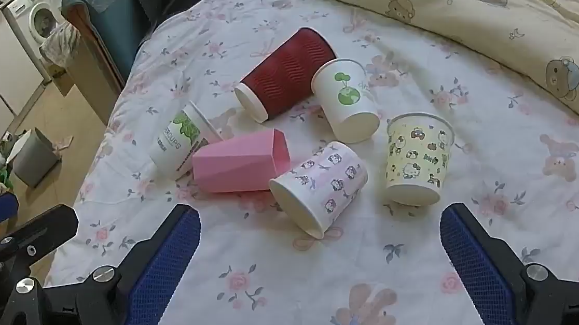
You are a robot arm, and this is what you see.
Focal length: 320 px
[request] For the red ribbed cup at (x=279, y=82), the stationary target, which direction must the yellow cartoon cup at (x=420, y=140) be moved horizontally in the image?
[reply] left
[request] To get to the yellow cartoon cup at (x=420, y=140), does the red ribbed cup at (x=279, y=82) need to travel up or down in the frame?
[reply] down
